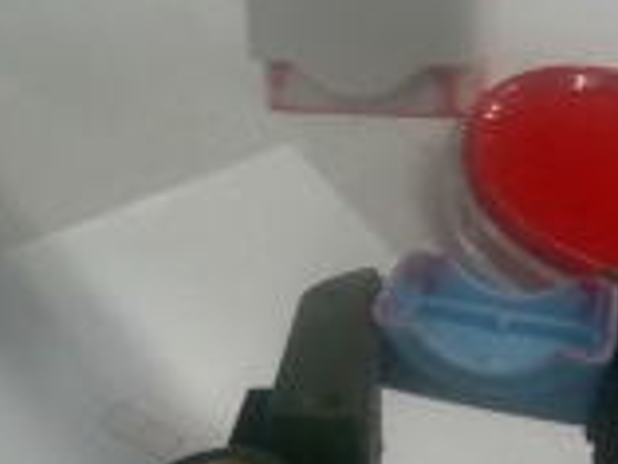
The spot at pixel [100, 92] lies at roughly 8.6 inches from the camera.
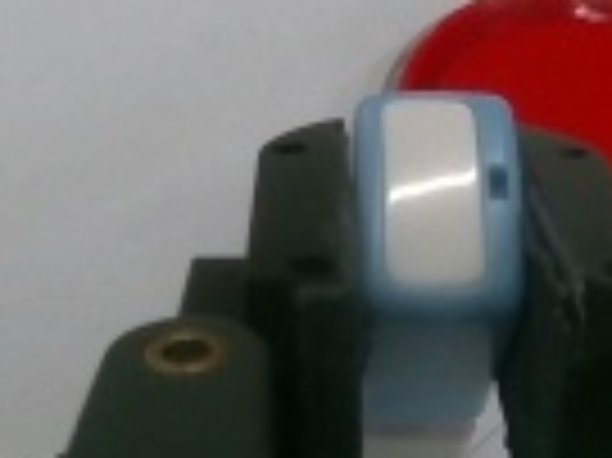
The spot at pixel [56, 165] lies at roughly 7.1 inches from the camera.
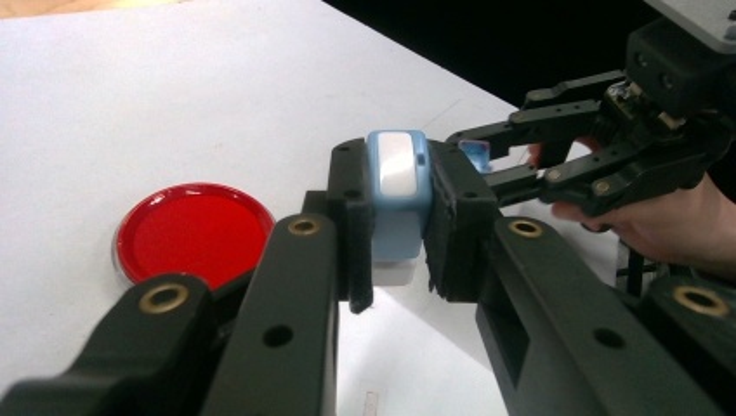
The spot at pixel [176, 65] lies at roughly 12.4 inches from the camera.
